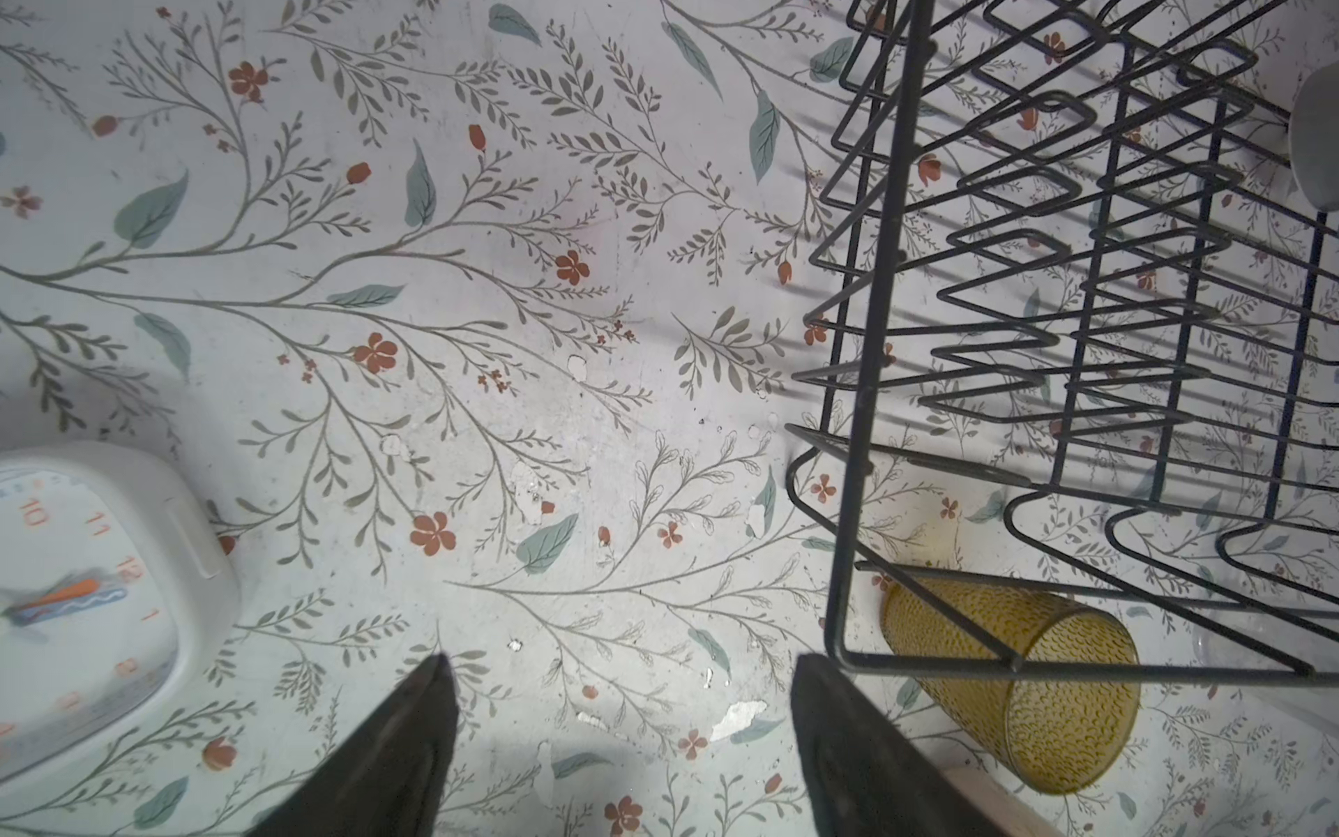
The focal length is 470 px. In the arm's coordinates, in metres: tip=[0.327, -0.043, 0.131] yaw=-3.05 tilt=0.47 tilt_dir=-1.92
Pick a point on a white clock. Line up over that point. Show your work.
White clock: at (94, 581)
Where the gripper would land: (581, 520)
Offset right in the picture ≈ -0.160 m
Offset up in the picture ≈ -0.003 m
Picture right, in the arm's axes = (cos(yaw), sin(yaw)) = (cos(-3.05), sin(-3.05)) = (-0.996, -0.091)
Picture up, in the arm's axes = (-sin(yaw), cos(yaw)) = (0.091, -0.996)
Move = offset right × picture right + offset up × picture up = -0.160 × (-0.996, -0.091) + (-0.003) × (0.091, -0.996) = (0.159, 0.018) m
Goal = tip + move = (0.327, -0.043) + (0.159, 0.018) = (0.486, -0.025) m
Length of the move = √(0.159² + 0.018²) = 0.160 m
Already lined up (within 0.02 m)? 0.160 ≥ 0.02, so no
